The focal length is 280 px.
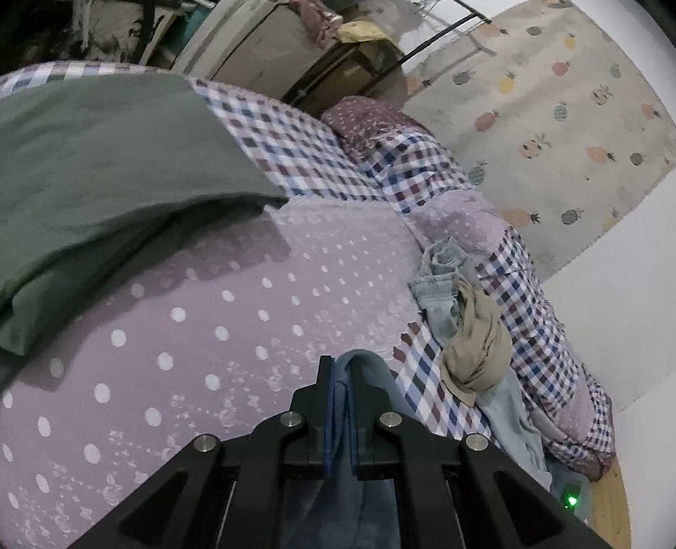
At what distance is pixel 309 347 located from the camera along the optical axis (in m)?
0.207

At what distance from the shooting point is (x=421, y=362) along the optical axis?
1.211 ft

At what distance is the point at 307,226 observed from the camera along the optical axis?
1.120 feet

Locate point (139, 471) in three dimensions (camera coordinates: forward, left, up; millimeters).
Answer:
(80, 94, -91)

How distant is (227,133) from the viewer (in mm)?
231

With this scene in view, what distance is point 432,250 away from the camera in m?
0.657

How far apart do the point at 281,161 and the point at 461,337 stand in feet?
1.353

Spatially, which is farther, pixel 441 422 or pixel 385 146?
pixel 385 146

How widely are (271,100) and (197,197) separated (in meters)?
0.476

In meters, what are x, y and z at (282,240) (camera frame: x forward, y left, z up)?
(0.272, 0.056, 0.034)

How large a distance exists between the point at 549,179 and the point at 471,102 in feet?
1.623

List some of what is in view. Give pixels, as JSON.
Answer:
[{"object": "folded dark green cloth", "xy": [95, 183]}, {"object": "cream pineapple-print hanging", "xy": [560, 115]}, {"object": "dark teal cotton garment", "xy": [383, 380]}, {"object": "lilac polka-dot lace panel", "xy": [207, 318]}, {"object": "wooden floor", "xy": [614, 499]}]

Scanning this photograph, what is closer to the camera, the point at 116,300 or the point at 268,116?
the point at 116,300

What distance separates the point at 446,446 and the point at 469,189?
95.0 cm

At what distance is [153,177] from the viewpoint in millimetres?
137

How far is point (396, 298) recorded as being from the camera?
0.423 m

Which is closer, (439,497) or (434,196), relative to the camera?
(439,497)

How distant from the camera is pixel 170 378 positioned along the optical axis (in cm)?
12.0
